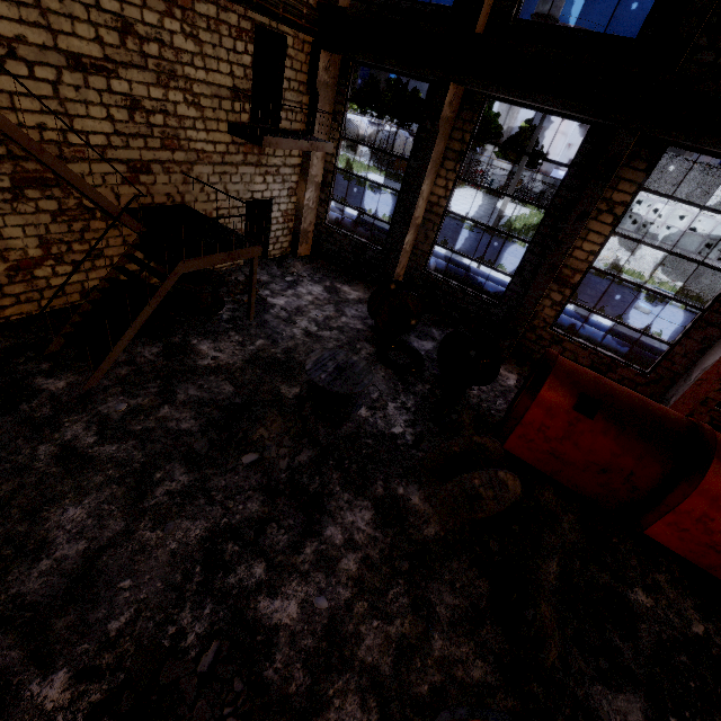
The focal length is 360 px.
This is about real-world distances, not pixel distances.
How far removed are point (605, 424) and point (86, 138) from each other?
12.0 metres

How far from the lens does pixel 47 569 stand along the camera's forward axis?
4.62 m

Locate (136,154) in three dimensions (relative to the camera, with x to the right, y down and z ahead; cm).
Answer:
(-522, -480, 842)

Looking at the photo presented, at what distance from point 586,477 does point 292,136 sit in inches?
455

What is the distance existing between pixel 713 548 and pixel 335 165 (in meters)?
14.3

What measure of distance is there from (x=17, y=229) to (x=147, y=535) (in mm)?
6840

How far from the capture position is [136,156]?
27.7 feet

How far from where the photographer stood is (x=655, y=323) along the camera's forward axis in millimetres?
19906

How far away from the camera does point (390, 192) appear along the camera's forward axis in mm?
31484

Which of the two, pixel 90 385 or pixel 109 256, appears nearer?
pixel 90 385

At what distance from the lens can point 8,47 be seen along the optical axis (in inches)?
239

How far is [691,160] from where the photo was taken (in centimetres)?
2436

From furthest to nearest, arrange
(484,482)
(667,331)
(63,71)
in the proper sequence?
1. (667,331)
2. (63,71)
3. (484,482)

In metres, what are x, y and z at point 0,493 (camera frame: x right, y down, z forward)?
(-5.18, 1.92, 5.19)

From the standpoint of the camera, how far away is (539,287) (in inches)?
397

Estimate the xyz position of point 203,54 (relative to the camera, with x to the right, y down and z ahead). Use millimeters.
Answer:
(-3716, -7232, 8523)

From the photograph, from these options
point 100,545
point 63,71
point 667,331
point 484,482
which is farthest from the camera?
point 667,331

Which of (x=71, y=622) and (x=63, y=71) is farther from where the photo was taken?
(x=63, y=71)

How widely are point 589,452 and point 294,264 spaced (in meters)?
10.8

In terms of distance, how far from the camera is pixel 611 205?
916 cm

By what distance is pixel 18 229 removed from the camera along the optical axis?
734 centimetres

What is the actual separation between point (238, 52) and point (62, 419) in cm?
953

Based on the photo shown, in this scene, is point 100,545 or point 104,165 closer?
point 100,545
